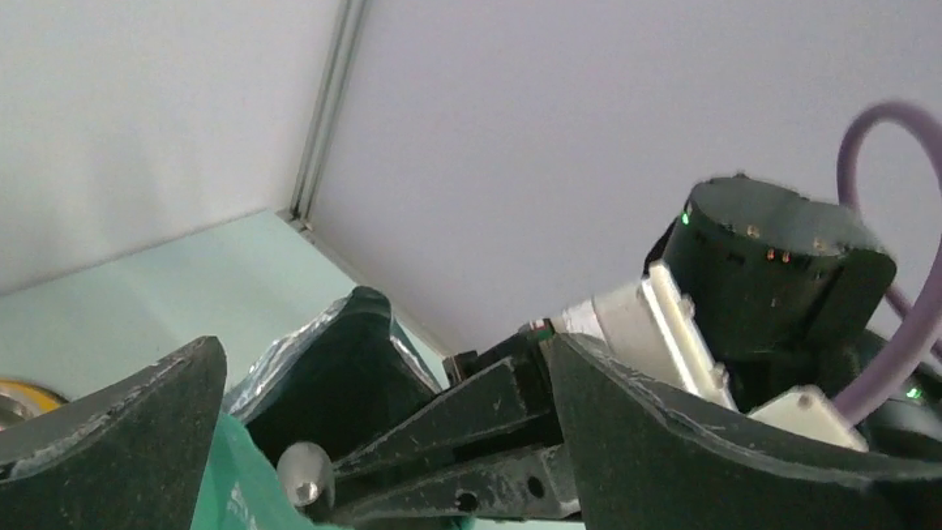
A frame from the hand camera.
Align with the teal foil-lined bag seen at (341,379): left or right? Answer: left
